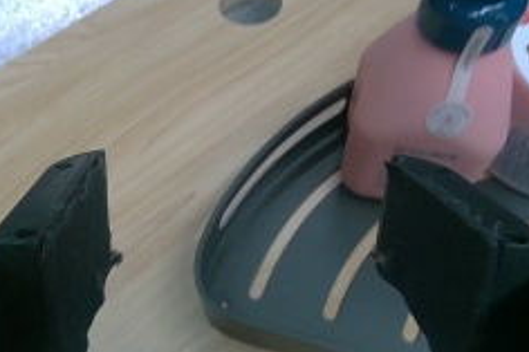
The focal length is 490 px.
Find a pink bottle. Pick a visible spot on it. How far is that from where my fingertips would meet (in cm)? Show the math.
Where the fingertips would meet: at (243, 205), depth ≈ 11.4 cm
Pink bottle: at (431, 99), depth ≈ 20.7 cm
Forward = object depth - fingertip depth = 20.7 - 11.4 = 9.3 cm
Right of the fingertips ≈ 8.8 cm
Down from the fingertips ≈ -3.9 cm
Straight-line distance = sqrt(forward^2 + right^2 + down^2) = sqrt(9.3^2 + 8.8^2 + (-3.9)^2) = 13.4 cm
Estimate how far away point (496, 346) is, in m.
0.073
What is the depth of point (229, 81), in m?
0.346
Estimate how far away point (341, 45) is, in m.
0.352
